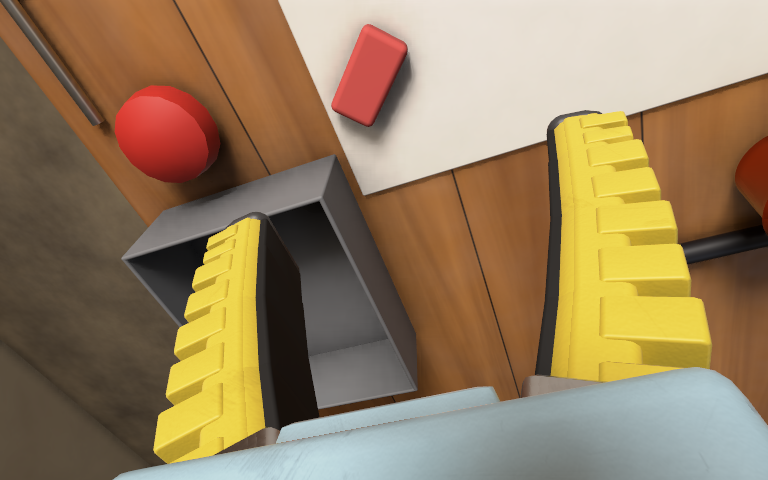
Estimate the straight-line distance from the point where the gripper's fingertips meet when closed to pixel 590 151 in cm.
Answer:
5.6

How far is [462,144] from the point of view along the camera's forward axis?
0.284 metres

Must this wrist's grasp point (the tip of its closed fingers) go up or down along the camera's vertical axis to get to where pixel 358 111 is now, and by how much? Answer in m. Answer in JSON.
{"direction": "up", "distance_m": 0.067}

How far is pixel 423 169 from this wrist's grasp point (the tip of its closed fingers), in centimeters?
16.1

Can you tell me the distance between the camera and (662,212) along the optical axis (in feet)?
0.257

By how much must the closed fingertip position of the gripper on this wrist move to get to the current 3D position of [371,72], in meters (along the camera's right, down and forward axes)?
(-0.015, -0.085, 0.108)

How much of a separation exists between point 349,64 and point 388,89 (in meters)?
0.026

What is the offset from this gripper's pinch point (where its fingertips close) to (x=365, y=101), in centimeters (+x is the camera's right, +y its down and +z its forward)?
(-1.9, -7.1, 11.7)

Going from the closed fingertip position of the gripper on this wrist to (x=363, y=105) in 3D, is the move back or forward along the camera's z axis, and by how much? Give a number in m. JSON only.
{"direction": "forward", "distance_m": 0.119}

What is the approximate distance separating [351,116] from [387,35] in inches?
1.93

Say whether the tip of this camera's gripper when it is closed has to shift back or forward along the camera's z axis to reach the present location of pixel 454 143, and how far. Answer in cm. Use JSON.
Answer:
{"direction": "forward", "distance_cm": 14.4}

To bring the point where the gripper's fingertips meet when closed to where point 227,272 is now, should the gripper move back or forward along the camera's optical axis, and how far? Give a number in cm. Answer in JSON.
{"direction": "back", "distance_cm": 2.3}

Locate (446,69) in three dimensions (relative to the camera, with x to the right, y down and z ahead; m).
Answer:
(0.037, -0.100, 0.258)

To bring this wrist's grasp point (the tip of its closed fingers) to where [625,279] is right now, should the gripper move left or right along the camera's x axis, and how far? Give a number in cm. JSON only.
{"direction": "right", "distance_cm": 3.0}

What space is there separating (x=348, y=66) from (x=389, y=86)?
0.026m

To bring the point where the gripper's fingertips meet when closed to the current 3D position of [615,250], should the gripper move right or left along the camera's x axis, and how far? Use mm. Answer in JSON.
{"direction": "right", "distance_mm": 31}

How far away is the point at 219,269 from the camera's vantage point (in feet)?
0.389

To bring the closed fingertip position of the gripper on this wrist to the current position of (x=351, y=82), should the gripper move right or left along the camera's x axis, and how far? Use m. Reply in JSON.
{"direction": "left", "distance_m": 0.027}

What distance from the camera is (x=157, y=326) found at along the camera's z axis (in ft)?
4.859

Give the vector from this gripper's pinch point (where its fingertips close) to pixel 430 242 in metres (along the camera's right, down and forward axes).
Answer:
(0.027, 0.012, 0.192)
